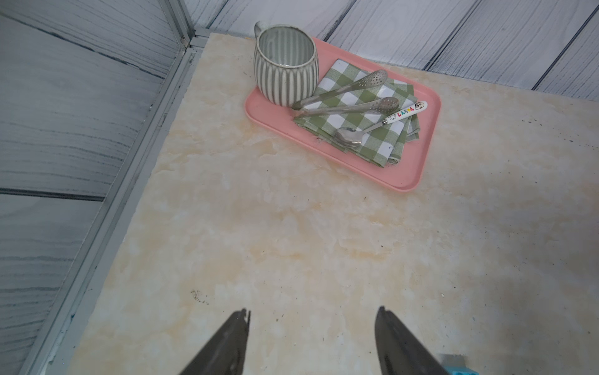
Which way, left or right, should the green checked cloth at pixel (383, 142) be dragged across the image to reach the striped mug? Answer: left
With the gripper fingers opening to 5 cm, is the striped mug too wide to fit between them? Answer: Yes.
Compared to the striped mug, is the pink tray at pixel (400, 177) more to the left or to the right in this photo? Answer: right
